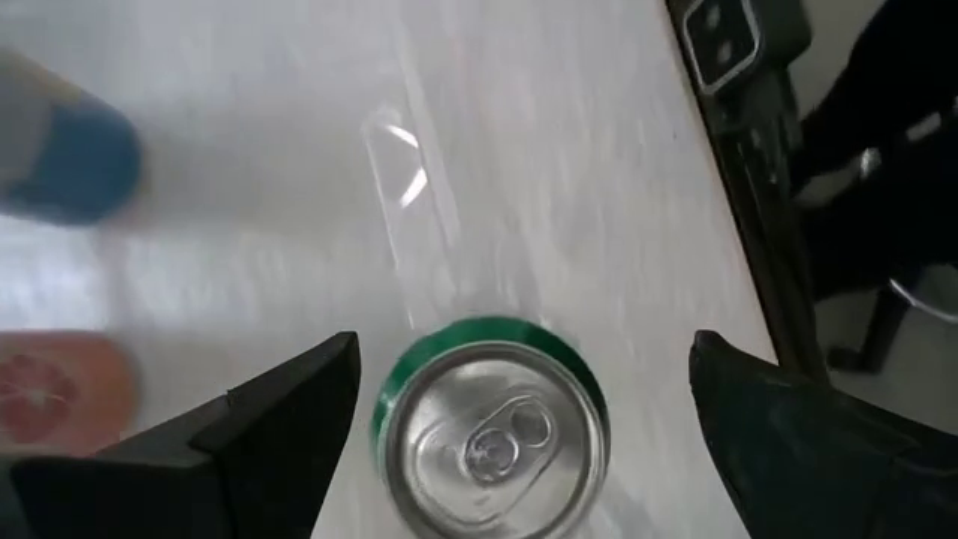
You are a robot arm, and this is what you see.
The arm's lateral step to align the jaws with the silver-topped can at [490, 419] is 0.3 inches left.
